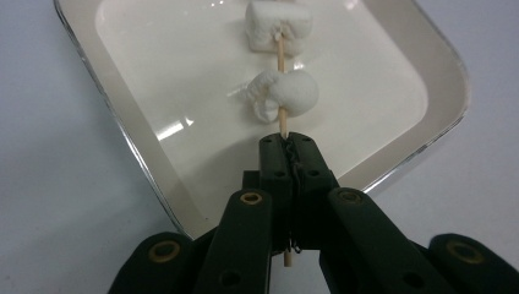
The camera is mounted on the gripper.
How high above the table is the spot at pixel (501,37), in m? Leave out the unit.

0.000

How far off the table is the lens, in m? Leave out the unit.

0.117

